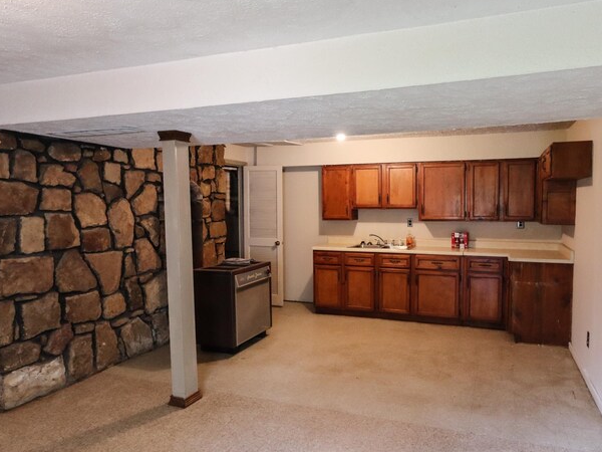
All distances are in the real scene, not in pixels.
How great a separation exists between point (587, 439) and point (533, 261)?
6.78 feet

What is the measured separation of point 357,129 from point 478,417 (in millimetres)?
2152

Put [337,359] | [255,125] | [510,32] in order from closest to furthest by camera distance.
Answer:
[510,32] < [255,125] < [337,359]

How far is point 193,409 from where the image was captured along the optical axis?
10.5 ft

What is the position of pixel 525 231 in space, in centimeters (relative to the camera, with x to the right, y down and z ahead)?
(276, 7, 539)

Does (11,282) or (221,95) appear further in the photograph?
(11,282)

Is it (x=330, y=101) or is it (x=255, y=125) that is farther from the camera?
(x=255, y=125)

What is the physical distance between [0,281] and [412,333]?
156 inches

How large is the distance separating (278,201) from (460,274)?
8.27 ft

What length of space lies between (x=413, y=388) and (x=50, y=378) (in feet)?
9.52

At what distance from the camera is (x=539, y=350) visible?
4.34 metres

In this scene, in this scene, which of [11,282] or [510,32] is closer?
[510,32]

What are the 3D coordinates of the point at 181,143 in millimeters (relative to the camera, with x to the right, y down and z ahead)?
(-862, -594, 3126)

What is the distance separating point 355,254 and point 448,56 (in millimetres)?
3931

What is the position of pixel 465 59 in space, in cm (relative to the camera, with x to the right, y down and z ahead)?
(67, -67, 178)

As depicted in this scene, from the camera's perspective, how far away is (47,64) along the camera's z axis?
2.33 m

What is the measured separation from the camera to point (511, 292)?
462 cm

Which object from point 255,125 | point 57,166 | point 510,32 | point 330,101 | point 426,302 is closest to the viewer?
point 510,32

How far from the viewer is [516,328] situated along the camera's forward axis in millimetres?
4542

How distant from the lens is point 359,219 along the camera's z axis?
6149 millimetres

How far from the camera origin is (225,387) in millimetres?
3567

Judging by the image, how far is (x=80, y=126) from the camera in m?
2.82

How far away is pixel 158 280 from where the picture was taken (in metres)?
4.51
